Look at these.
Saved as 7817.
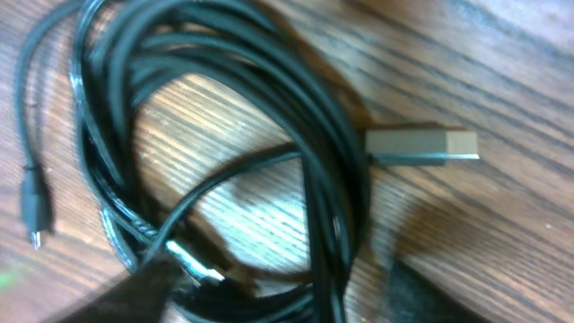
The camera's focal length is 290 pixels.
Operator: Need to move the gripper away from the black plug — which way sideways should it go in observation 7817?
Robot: right
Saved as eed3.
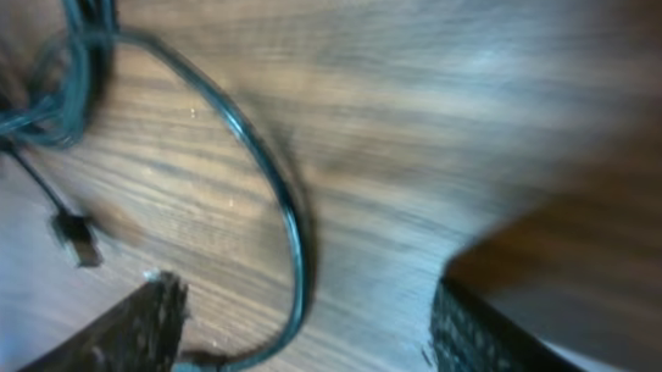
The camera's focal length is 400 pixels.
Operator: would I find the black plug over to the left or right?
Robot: left
